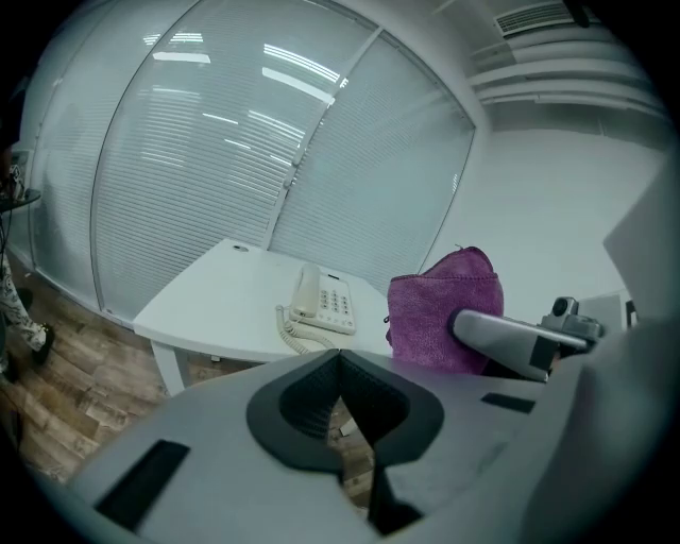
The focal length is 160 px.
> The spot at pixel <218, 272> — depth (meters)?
Depth: 0.379m.
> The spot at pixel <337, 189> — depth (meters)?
I'd say 0.776m.
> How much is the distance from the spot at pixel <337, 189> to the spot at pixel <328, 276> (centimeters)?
Straight line: 51.6cm.
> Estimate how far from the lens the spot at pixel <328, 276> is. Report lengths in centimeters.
Maybe 50.6cm.
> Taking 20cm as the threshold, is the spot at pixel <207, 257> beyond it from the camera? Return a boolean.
True
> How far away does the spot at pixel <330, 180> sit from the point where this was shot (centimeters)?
74.7cm or so.
